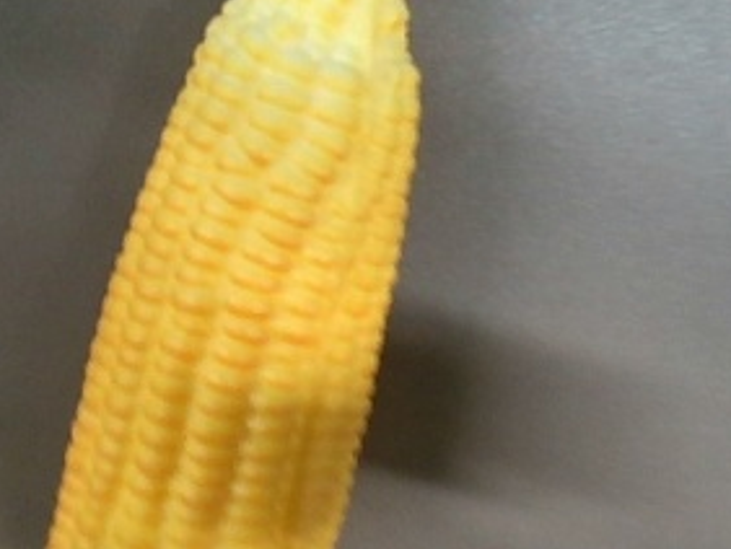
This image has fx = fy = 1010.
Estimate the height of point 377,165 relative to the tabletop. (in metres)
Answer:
0.034
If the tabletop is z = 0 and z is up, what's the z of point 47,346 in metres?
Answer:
0.000
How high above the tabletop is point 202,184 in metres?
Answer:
0.037
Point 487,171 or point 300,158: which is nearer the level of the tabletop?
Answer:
point 487,171
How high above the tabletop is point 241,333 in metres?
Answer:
0.042
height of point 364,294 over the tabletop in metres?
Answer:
0.034
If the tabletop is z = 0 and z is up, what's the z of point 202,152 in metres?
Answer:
0.036
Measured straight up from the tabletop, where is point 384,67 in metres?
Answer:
0.032
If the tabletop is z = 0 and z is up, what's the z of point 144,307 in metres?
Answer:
0.036
